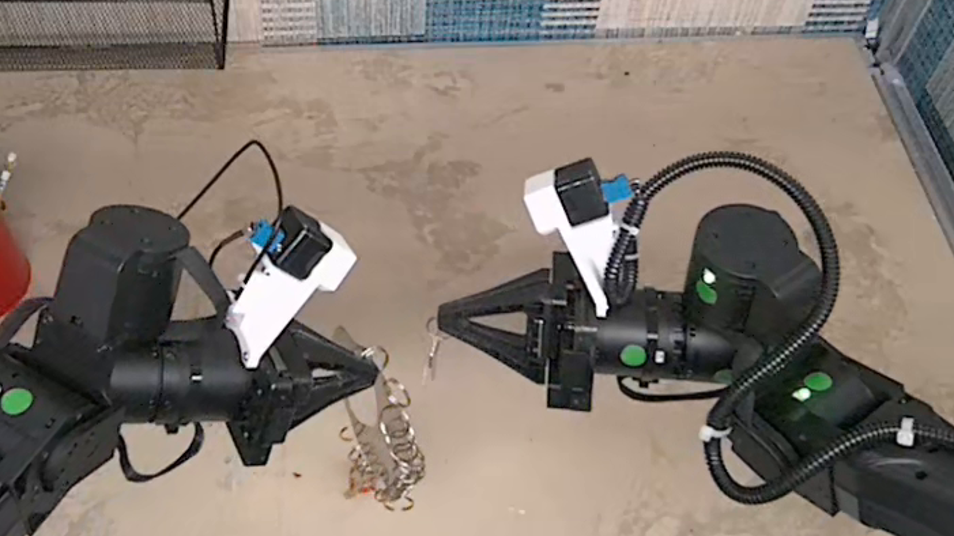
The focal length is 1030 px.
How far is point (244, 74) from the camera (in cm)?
122.7
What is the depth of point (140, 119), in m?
1.175
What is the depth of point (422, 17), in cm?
124.5
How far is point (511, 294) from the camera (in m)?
0.676
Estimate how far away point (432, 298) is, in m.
1.026
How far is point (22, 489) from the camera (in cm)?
50.2
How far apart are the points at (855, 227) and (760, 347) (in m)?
0.543
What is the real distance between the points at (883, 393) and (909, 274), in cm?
50.9
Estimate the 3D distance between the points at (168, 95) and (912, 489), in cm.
86.2
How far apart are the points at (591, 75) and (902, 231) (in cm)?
36.6
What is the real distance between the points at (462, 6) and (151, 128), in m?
0.393
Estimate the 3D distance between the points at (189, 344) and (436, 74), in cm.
66.0
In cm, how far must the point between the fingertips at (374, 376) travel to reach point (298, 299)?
10.6
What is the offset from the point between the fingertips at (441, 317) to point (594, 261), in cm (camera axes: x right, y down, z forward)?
9.3, -4.2, -4.5
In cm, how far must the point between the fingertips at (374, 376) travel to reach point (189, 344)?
13.9
